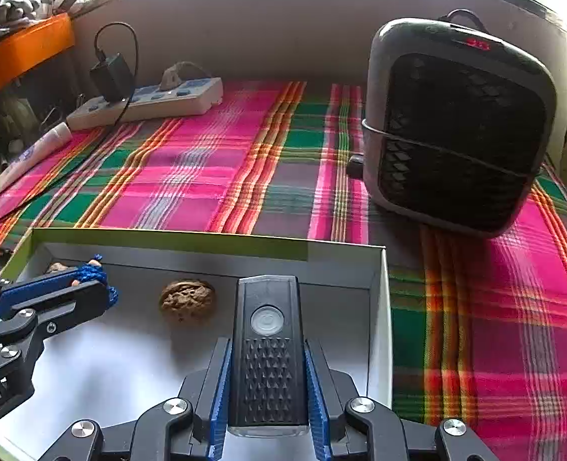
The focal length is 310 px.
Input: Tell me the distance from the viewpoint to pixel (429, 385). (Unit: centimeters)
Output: 12.6 cm
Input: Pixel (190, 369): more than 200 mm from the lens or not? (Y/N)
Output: N
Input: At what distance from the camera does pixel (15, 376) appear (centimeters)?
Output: 6.1 cm
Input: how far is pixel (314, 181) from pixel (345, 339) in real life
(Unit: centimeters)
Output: 13.1 cm
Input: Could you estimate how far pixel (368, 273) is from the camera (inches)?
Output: 6.1 in
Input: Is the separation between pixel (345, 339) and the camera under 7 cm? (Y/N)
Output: N
